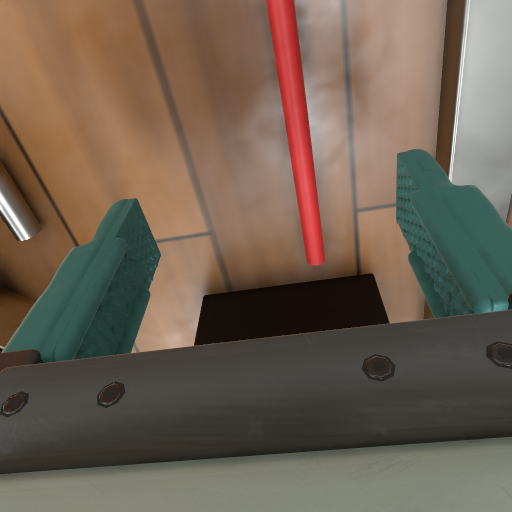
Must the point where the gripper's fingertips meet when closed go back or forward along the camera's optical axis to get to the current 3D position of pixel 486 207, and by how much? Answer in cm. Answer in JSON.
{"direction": "back", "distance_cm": 5.1}

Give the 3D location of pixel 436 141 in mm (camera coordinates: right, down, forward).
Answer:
(97, -62, 214)

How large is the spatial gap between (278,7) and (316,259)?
13.7cm

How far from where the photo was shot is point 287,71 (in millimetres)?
184

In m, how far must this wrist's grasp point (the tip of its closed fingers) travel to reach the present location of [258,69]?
0.08

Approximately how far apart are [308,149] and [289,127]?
1.6 cm

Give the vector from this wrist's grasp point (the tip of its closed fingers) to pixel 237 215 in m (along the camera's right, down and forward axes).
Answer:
(-0.016, -0.007, 0.093)

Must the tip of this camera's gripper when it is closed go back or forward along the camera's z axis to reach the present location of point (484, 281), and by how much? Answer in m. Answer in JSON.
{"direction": "back", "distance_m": 0.070}

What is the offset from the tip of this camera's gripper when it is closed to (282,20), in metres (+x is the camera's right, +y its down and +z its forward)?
(0.007, -0.083, 0.019)

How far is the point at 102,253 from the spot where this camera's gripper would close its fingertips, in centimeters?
6.2

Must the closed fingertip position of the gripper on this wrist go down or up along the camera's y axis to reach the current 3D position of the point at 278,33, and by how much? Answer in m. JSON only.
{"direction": "up", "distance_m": 0.080}

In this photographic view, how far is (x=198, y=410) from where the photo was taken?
6.0 centimetres

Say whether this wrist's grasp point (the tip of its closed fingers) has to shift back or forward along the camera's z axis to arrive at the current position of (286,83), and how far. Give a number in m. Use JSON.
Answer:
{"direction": "forward", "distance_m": 0.035}

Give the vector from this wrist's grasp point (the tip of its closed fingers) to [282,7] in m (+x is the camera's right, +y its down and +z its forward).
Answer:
(0.007, -0.087, 0.016)

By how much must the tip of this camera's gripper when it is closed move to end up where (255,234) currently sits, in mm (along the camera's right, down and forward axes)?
(-5, 5, 101)

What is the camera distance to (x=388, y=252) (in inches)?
10.20

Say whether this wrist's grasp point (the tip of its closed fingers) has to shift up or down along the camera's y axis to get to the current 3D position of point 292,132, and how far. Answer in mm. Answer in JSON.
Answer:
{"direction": "up", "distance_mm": 44}

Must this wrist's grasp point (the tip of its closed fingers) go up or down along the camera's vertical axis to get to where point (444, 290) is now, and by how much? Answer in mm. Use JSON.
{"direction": "down", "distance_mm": 27}

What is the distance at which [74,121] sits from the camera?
0.698 ft
